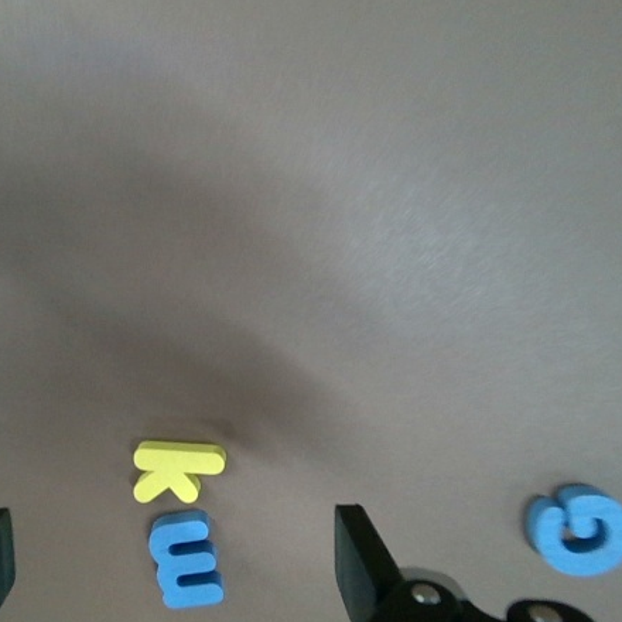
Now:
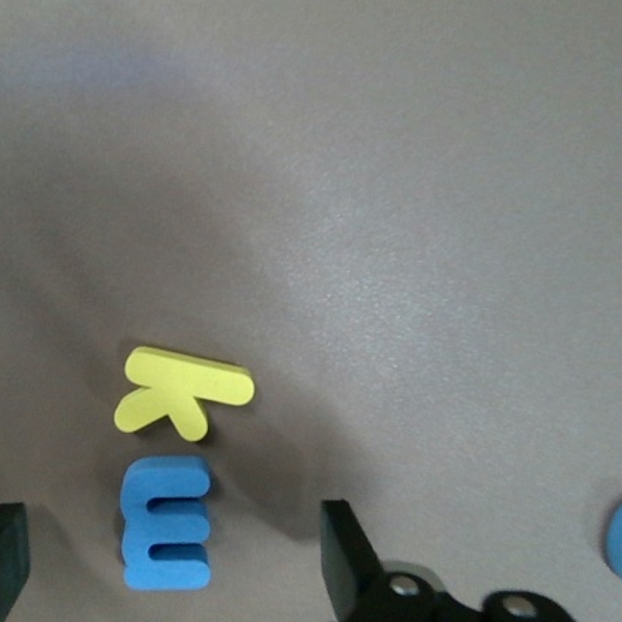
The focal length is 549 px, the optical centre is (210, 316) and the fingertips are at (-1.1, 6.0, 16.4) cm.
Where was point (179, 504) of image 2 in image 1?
[192, 547]
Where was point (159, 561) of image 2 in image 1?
[185, 587]
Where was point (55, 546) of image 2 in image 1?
[112, 586]
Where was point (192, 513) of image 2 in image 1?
[202, 551]
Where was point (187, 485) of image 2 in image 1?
[194, 532]
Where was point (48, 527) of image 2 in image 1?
[104, 573]
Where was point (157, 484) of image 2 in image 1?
[173, 534]
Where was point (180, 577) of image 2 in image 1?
[202, 596]
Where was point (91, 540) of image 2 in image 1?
[135, 579]
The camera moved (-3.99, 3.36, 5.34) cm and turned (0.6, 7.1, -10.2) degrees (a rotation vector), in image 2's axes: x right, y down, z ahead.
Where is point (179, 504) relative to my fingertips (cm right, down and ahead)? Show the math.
Same point in image 1: (192, 547)
Lens distortion: small
With the camera's turn undone = (192, 547) rotated by (-0.6, -7.1, 10.2) degrees = (81, 545)
Shift in x = 81 − 179 = -98 px
Pixels from centre = 81 − 210 = -129 px
Depth = (focal length × move right − pixels from centre × move ahead) ÷ shift = (549 × (-3.99) − (-129) × 5.34) ÷ (-98) = (-2190.51 − (-688.86)) ÷ (-98) = -1501.65 ÷ (-98) = 15.3 cm
Right of the camera = (x − centre x) × depth ÷ focal length = (179 − 210) × 15.3 ÷ 549 = -0.9 cm
Down from the camera = (y − centre y) × depth ÷ focal length = (504 − 316) × 15.3 ÷ 549 = 5.2 cm
Offset = (right, down, depth) − fingertips = (-0.9, 5.2, 15.3) − (-1.1, 6.0, 16.4) = (0.2, -0.8, -1.1) cm
If I closed now, would that point be between the fingertips? yes
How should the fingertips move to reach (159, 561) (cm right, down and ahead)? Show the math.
Same point in image 1: (185, 587)
Lens distortion: small
With the camera's turn undone = (185, 587) rotated by (-0.6, -7.1, 10.2) degrees = (66, 584)
Shift in x = 66 − 159 = -93 px
Pixels from centre = 66 − 210 = -144 px
Depth = (focal length × move right − pixels from centre × move ahead) ÷ shift = (549 × (-3.99) − (-144) × 5.34) ÷ (-93) = (-2190.51 − (-768.96)) ÷ (-93) = -1421.55 ÷ (-93) = 15.3 cm
Right of the camera = (x − centre x) × depth ÷ focal length = (159 − 210) × 15.3 ÷ 549 = -1.4 cm
Down from the camera = (y − centre y) × depth ÷ focal length = (561 − 316) × 15.3 ÷ 549 = 6.8 cm
Offset = (right, down, depth) − fingertips = (-1.4, 6.8, 15.3) − (-1.1, 6.0, 16.4) = (-0.3, 0.8, -1.1) cm
If I closed now, would that point be between the fingertips? yes
